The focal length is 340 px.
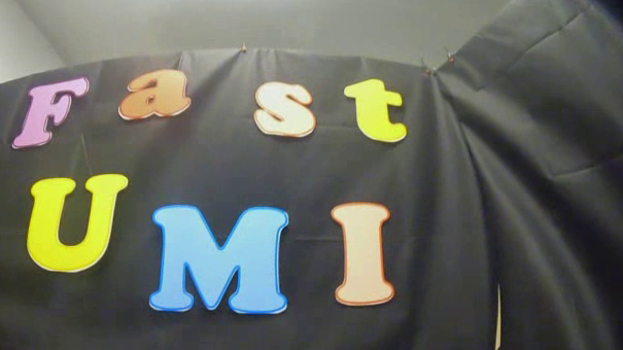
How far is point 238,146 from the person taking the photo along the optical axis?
2.955ft

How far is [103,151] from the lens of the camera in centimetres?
83.4

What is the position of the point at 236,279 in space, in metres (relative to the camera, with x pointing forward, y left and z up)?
(0.734, 0.175, -0.281)

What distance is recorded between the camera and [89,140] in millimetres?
847

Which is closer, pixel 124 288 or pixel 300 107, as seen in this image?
pixel 124 288

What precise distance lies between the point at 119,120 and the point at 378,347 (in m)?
1.037

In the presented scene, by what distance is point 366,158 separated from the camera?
0.952 m

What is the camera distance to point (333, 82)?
1.091 metres

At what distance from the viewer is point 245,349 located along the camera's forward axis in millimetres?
661

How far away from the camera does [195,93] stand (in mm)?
980

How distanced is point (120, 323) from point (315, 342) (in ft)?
1.627

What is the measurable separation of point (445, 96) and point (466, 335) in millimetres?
878

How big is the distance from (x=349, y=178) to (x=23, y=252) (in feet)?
3.151

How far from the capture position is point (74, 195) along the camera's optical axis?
2.479 ft

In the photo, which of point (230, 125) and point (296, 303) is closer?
point (296, 303)

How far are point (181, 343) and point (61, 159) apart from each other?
2.374 ft

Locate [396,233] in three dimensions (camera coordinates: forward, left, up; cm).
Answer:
(85.7, -23.3, -16.2)

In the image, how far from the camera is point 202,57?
1079mm

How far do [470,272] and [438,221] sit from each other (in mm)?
181

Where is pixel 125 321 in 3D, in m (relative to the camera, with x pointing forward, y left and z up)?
(0.639, 0.451, -0.398)
